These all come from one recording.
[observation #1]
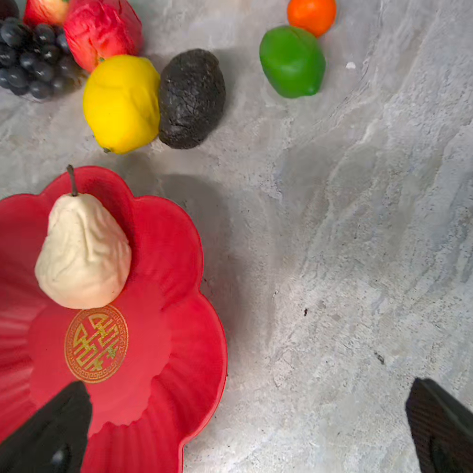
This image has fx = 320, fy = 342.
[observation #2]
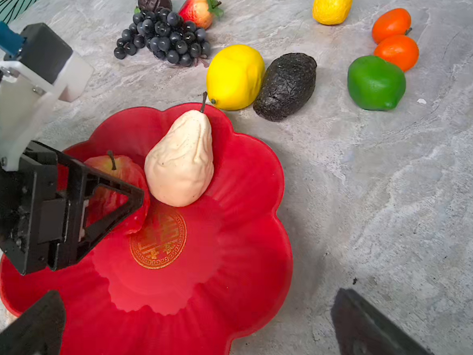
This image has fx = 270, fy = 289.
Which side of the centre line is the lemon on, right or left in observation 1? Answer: Left
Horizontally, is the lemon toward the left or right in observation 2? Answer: Right
